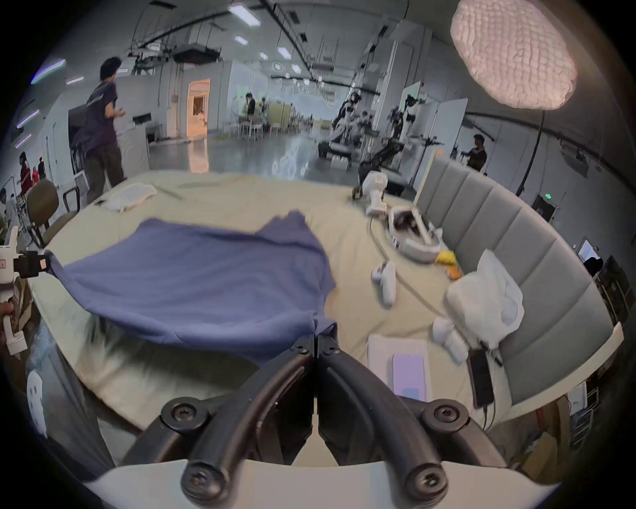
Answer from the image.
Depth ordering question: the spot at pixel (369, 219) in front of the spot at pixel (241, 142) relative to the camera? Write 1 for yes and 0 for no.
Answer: 1
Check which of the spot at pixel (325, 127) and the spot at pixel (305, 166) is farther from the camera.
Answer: the spot at pixel (325, 127)
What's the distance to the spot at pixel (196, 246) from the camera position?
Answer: 0.45 m
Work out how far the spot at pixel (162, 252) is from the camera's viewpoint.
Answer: 0.40 m
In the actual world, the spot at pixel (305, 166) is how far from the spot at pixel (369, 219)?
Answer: 2.55 m
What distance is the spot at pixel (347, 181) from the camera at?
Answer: 2.61 m
